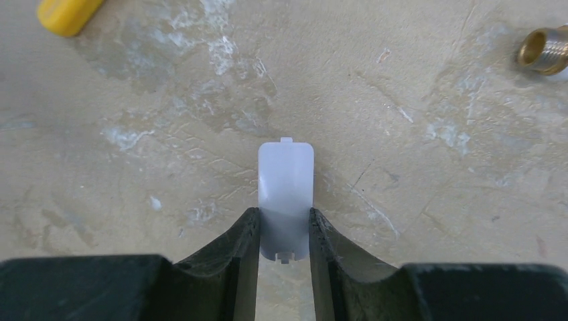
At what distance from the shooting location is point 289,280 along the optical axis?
0.197 metres

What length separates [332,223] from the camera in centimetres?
18.8

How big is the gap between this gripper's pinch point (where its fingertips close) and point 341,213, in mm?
52

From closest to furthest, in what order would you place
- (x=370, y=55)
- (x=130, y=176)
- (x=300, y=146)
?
(x=300, y=146)
(x=370, y=55)
(x=130, y=176)

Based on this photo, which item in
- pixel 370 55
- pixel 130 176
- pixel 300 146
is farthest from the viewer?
pixel 130 176

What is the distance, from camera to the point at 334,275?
0.071 m

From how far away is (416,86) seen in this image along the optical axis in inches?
6.66

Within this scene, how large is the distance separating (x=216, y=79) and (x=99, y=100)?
2.99 inches

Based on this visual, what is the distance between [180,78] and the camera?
0.175 metres

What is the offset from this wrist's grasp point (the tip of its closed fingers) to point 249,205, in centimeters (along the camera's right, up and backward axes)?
(-2.4, -0.1, -4.0)

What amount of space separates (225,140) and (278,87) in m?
0.046

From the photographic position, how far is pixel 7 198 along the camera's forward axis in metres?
0.197

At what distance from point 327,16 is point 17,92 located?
0.653ft

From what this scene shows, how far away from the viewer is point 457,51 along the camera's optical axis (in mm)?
164

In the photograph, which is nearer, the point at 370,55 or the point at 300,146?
the point at 300,146

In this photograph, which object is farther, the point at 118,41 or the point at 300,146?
the point at 118,41

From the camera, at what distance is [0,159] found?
191 mm

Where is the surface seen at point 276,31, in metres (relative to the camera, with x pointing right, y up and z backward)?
(-0.007, 0.077, -0.167)

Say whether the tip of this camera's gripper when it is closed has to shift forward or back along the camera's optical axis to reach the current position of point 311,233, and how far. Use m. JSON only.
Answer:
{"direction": "back", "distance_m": 0.018}

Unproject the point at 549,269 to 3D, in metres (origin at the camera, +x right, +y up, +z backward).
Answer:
(0.029, -0.012, -0.033)

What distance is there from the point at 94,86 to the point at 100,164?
5.0cm

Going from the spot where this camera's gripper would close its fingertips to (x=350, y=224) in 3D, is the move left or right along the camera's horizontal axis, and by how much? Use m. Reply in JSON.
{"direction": "right", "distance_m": 0.041}

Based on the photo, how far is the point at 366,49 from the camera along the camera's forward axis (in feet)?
0.547

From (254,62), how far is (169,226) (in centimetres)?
12.0

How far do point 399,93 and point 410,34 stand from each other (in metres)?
0.033

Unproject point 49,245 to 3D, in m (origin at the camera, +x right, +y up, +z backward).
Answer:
(-0.169, -0.057, -0.202)

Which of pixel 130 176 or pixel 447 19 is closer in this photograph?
pixel 447 19
